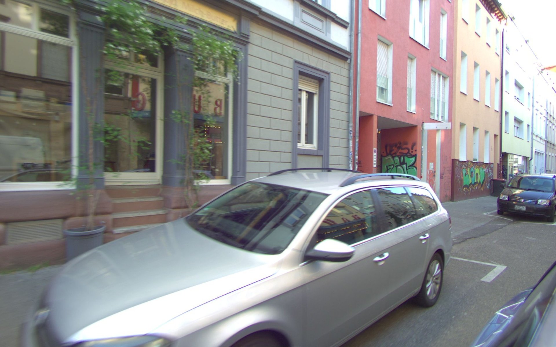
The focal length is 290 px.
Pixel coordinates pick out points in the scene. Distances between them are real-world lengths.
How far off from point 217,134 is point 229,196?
3979mm

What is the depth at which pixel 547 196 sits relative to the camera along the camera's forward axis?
9.50m

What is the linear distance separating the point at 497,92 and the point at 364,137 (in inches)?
571

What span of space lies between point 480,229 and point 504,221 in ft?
7.15

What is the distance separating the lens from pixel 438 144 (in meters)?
13.0

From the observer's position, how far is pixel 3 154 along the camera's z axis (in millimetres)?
4333

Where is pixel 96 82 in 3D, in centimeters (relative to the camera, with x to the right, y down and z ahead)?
(-269, -127, 434)

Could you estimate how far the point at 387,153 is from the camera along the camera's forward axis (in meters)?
12.4

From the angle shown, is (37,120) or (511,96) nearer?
(37,120)

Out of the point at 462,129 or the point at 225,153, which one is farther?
the point at 462,129

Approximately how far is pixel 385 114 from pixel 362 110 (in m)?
1.20

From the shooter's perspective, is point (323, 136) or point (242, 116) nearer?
point (242, 116)

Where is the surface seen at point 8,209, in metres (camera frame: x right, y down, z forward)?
(-3.38, 0.48, 3.66)

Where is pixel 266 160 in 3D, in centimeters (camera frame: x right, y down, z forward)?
(-17, -21, 648)

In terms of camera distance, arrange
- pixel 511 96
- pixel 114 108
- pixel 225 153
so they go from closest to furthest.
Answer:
1. pixel 225 153
2. pixel 114 108
3. pixel 511 96

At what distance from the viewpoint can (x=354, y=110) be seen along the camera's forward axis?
28.1 ft

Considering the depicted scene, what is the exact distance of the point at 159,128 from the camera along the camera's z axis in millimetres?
5734

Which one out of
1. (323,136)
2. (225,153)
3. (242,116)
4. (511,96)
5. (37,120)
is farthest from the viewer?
(511,96)

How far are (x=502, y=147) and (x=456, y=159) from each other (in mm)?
7929

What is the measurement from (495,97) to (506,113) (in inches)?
116

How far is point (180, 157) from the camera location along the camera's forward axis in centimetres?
520

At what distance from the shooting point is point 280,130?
6.72m

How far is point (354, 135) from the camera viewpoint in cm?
860
